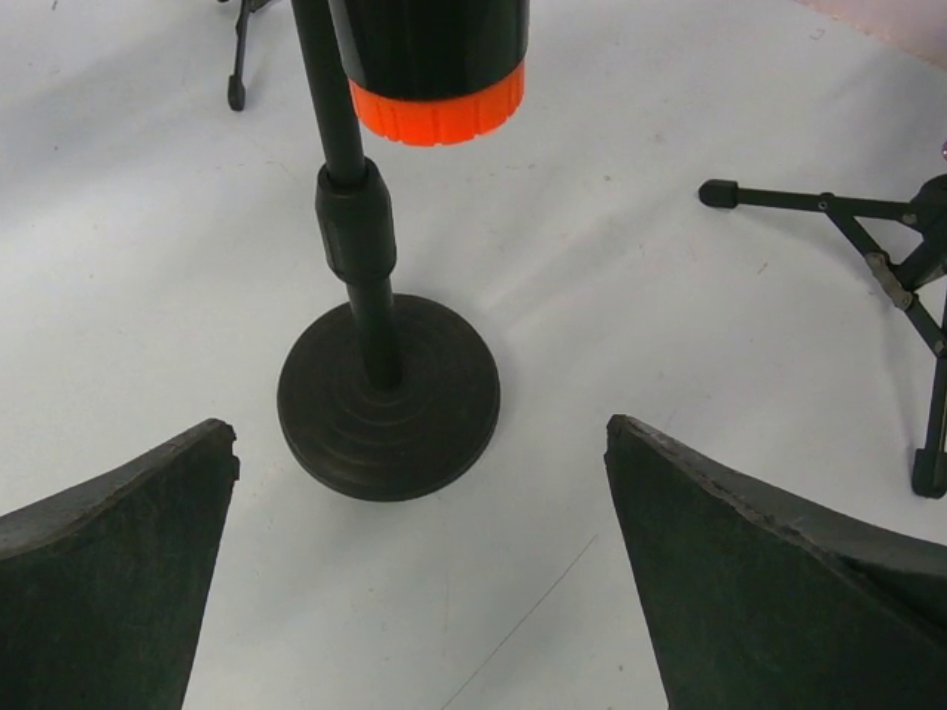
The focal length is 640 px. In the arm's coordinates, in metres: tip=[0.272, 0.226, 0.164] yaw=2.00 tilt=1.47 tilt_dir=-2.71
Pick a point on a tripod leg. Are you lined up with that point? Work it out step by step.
Tripod leg: pixel (931, 462)
Where the gripper would land if lowered vertically: (436, 588)
Gap right in the picture: about 0.221 m
Gap up in the picture: about 0.047 m
Picture right, in the arm's axes = (cos(yaw), sin(yaw)) = (cos(2.00), sin(2.00)) = (-0.416, 0.909)
Picture up, in the arm's axes = (-sin(yaw), cos(yaw)) = (-0.909, -0.416)
Move = gap right * picture right + gap up * picture up = 0.221 * (-0.416, 0.909) + 0.047 * (-0.909, -0.416) = (-0.135, 0.181) m
Target = tip + move = (0.272, 0.226) + (-0.135, 0.181) = (0.137, 0.407) m
Length of the move = sqrt((-0.135)^2 + 0.181^2) = 0.226 m
Lined up (within 0.02 m)? 0.226 >= 0.02, so no
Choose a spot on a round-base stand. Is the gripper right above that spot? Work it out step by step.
Round-base stand: pixel (382, 443)
Where the gripper would land if lowered vertically: (436, 588)
Gap right in the picture: about -0.024 m
Gap up in the picture: about 0.063 m
Picture right, in the arm's axes = (cos(yaw), sin(yaw)) = (cos(2.00), sin(2.00)) = (-0.416, 0.909)
Picture up, in the arm's axes = (-sin(yaw), cos(yaw)) = (-0.909, -0.416)
Move = gap right * picture right + gap up * picture up = -0.024 * (-0.416, 0.909) + 0.063 * (-0.909, -0.416) = (-0.047, -0.048) m
Target = tip + move = (0.272, 0.226) + (-0.047, -0.048) = (0.225, 0.178) m
Length of the move = sqrt((-0.047)^2 + (-0.048)^2) = 0.067 m
Lined up (within 0.02 m)? 0.067 >= 0.02, so no
